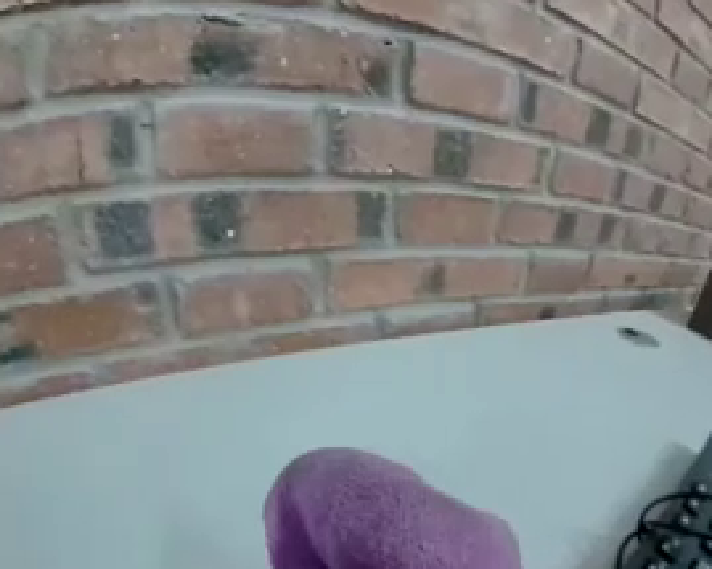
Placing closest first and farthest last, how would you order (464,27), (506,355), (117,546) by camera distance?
1. (117,546)
2. (464,27)
3. (506,355)

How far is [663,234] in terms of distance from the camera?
0.53m

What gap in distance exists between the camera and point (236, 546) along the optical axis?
0.544ft

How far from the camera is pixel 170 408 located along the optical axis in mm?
269

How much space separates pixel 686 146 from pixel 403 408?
1.912ft

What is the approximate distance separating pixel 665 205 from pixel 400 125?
46.0 centimetres

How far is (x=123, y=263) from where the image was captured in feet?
0.91

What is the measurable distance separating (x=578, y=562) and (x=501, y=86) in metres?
0.38

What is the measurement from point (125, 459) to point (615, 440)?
34.3 cm

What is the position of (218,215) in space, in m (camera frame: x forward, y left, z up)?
(0.296, 0.099, 0.051)

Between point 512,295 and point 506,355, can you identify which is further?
point 512,295

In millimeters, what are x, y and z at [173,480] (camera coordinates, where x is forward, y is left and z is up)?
(207, 110, -106)

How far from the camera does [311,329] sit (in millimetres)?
357

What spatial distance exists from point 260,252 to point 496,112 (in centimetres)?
23.9

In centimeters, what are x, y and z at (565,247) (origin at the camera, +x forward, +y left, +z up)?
(45.3, -24.9, 5.5)

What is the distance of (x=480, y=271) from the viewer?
412 mm

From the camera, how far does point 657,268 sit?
562 mm

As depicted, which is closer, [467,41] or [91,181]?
[91,181]

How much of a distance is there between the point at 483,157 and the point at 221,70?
22.8 cm

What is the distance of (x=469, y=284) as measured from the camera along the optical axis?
0.41 m

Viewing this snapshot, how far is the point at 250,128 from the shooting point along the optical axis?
0.935 feet

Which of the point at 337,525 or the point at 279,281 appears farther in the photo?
the point at 279,281

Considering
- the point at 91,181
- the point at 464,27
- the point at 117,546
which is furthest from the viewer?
the point at 464,27
